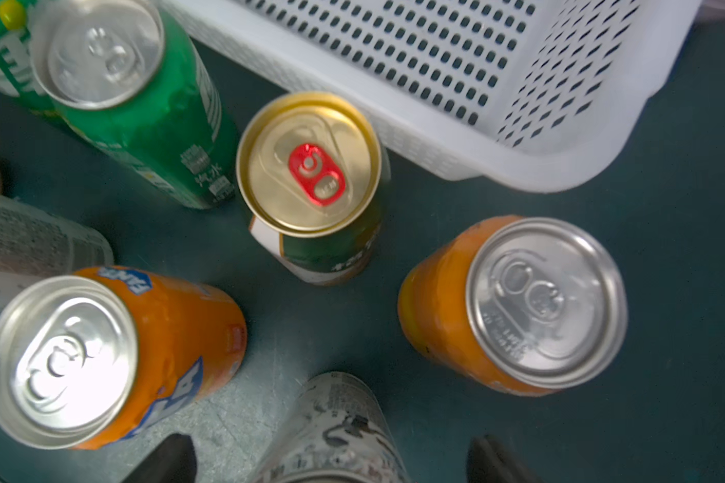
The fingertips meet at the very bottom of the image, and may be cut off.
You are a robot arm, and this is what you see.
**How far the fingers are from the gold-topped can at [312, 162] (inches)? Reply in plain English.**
3.5 inches in a straight line.

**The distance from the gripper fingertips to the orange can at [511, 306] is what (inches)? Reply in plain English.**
About 3.0 inches from the orange can at [511, 306].

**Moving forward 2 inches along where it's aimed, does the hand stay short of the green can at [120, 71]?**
Yes

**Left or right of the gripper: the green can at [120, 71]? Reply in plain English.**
The answer is left.

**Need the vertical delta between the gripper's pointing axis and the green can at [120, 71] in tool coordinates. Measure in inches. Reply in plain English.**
You need 3.5 inches up.

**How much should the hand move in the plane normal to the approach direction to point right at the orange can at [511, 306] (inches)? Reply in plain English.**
You'd move 2.4 inches right and 0.9 inches up.

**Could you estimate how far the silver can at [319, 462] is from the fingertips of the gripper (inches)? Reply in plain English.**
The gap is 0.5 inches.

